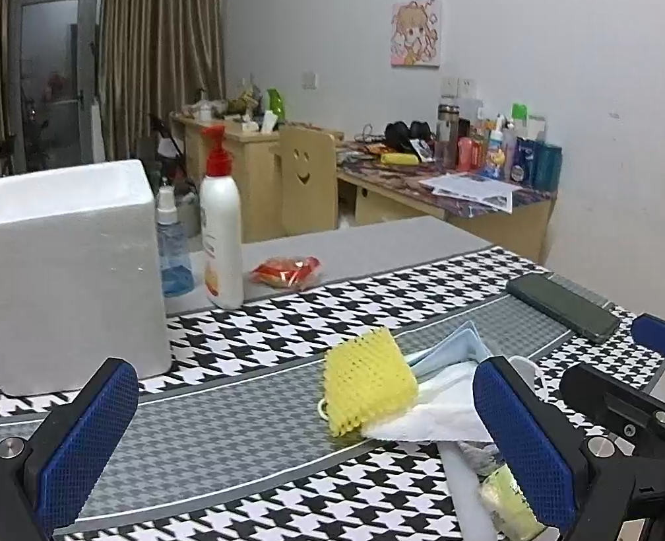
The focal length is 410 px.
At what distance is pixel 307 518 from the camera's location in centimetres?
22.3

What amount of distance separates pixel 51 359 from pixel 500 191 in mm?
1087

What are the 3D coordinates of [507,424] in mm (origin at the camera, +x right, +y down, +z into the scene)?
(44, 39, 90)

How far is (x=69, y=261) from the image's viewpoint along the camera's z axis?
0.824ft

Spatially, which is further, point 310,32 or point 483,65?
point 310,32

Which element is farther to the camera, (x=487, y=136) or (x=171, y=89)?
(x=171, y=89)

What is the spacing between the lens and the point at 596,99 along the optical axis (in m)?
0.962

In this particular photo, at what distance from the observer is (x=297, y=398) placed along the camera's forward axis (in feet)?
1.075

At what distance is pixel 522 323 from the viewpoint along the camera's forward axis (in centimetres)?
45.0

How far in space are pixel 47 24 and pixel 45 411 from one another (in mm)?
3978

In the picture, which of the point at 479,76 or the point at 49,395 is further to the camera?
the point at 479,76

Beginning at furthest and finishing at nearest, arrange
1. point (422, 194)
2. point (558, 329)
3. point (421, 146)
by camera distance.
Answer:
point (421, 146)
point (422, 194)
point (558, 329)

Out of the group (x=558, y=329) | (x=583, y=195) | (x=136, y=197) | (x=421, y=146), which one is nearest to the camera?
(x=136, y=197)

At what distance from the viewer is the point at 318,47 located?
2.103 m

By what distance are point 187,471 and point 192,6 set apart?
399.5 centimetres

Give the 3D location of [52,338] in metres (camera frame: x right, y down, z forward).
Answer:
(-0.221, 0.059, 0.265)

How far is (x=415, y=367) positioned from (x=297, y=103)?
7.905 ft

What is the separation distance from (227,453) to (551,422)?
24.5 centimetres

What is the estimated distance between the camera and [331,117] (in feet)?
7.064

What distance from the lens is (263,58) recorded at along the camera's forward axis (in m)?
2.724

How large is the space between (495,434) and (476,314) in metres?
0.393

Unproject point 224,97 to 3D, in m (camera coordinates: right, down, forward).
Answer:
(-1.011, -1.634, 3.510)

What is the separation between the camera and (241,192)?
2.008m
